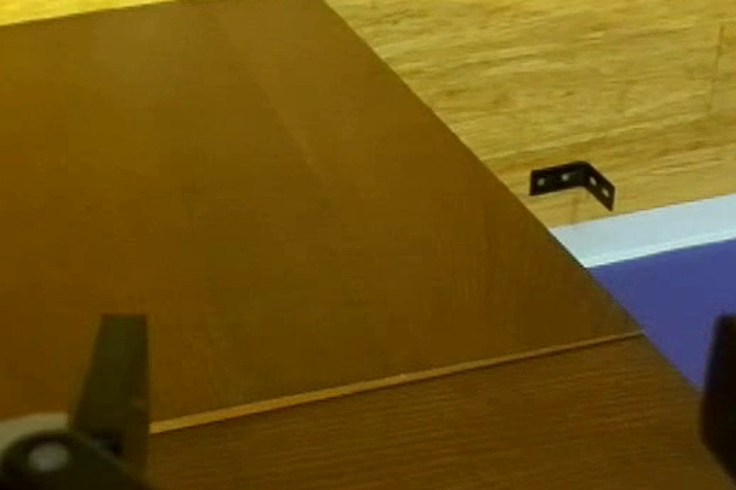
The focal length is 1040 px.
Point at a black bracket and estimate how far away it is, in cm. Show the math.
Location: (570, 178)
Endpoints: (530, 173), (616, 189)
Size in the image = √((616 - 530)² + (189 - 173)²) = 87 px
Actual size ≈ 12.9 cm
Distance from the camera = focal length · actual size / size in the image = 1040 · 12.9 / 87 = 154.2 cm
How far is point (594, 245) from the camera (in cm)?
155.0
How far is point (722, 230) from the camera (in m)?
1.584
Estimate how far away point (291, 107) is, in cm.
89.8
